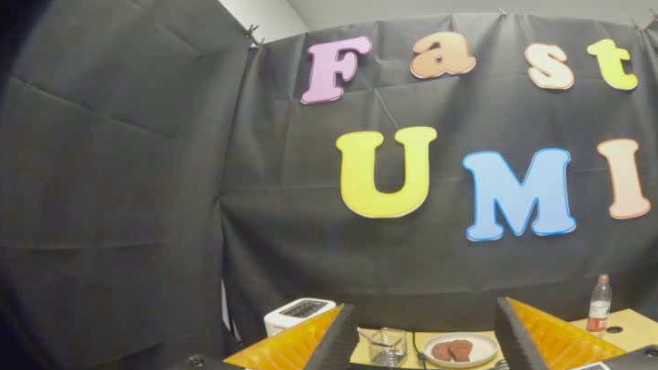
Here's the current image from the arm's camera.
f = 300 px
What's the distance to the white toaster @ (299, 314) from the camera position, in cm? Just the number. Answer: 69.2
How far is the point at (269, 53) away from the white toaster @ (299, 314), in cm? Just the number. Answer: 136.3
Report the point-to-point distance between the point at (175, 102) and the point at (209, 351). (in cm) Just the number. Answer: 103.8
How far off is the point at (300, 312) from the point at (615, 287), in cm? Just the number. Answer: 101.2
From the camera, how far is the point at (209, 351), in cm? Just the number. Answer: 85.4
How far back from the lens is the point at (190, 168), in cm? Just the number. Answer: 103.0
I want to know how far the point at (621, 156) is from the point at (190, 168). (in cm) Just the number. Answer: 158.8
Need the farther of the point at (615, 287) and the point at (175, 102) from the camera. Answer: point at (175, 102)
